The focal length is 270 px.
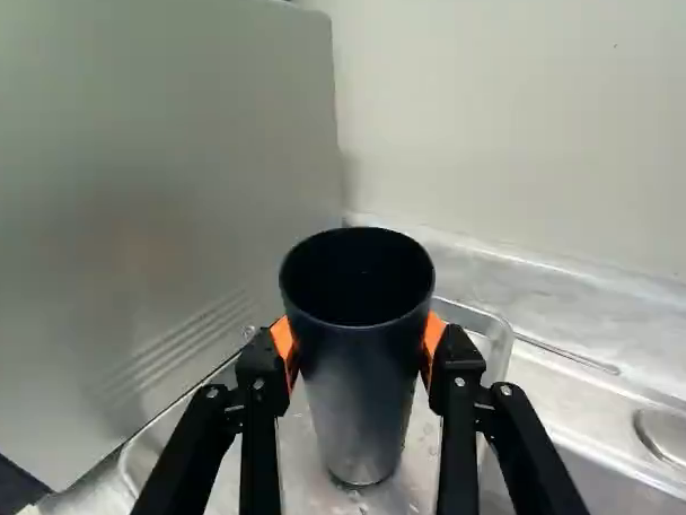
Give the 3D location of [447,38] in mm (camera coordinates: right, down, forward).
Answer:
(107, -224, 275)

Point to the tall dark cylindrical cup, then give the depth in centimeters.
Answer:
(362, 396), 12.1 centimeters

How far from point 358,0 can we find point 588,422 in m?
0.49

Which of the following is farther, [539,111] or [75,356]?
[539,111]

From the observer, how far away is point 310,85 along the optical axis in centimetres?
26.9

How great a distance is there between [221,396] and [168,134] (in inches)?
6.57

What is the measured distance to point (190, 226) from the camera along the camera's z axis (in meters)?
0.21

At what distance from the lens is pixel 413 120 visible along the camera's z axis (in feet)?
1.08

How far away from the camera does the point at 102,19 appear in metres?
0.14

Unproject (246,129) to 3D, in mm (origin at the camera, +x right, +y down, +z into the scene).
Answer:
(-79, -104, 228)

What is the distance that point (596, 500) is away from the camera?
0.636 feet

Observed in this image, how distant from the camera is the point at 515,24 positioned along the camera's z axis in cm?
24.0

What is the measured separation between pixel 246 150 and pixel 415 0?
0.24m

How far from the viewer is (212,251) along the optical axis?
23.3cm

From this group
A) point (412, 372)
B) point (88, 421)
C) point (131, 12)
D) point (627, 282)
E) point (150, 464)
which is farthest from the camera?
point (627, 282)

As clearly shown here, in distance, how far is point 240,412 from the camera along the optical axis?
0.374ft

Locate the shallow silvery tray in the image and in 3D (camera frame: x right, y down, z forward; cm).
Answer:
(301, 460), at (-3.4, 16.6, 21.7)

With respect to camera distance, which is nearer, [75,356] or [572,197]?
[75,356]

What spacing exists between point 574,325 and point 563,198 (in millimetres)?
143
